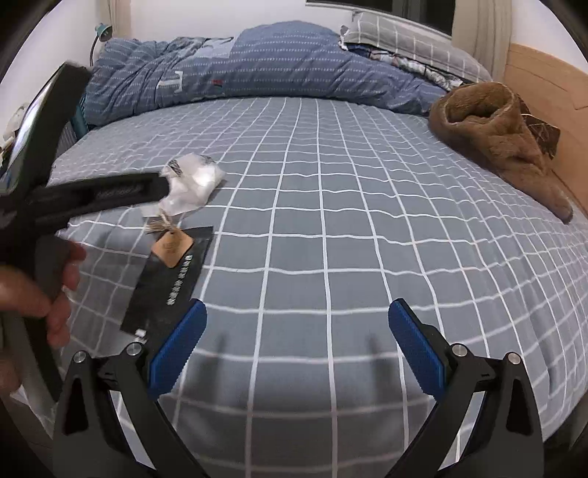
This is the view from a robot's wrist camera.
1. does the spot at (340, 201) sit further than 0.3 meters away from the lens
No.
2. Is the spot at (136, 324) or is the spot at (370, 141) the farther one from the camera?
the spot at (370, 141)
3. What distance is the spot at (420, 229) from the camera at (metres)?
It's 0.226 meters away.
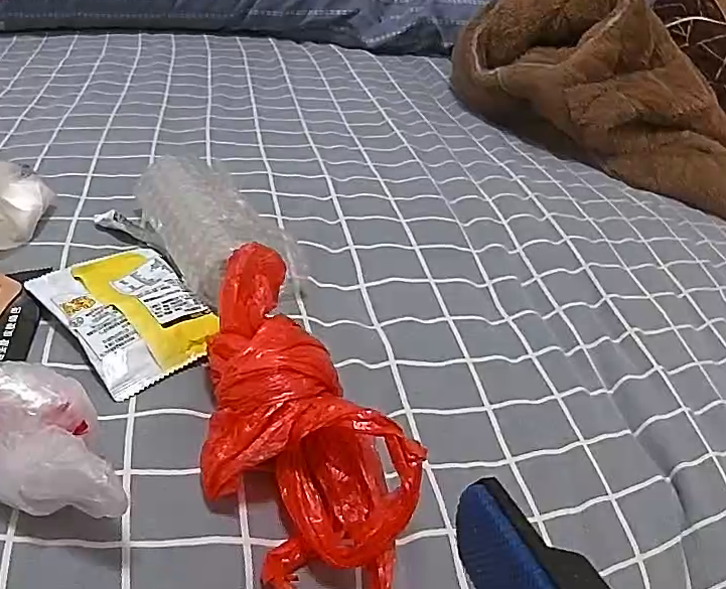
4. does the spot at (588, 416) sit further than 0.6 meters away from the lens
No.
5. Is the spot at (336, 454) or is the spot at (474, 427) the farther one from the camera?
the spot at (474, 427)
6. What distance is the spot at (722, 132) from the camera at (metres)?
It's 0.711 meters away.
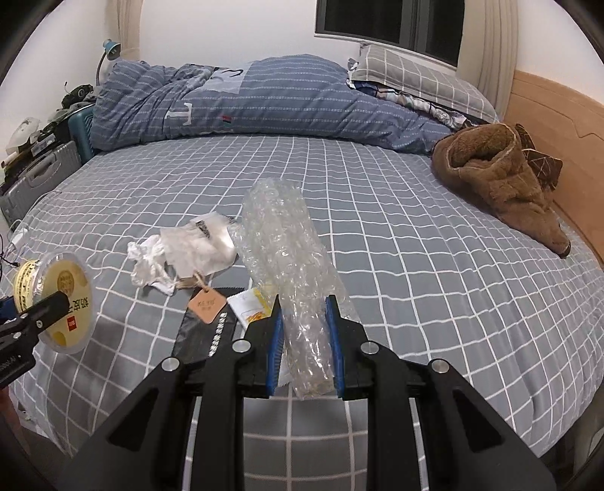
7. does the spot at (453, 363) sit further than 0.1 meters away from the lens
Yes.
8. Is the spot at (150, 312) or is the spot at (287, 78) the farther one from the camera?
the spot at (287, 78)
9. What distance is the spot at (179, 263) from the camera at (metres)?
It's 0.240 meters away.
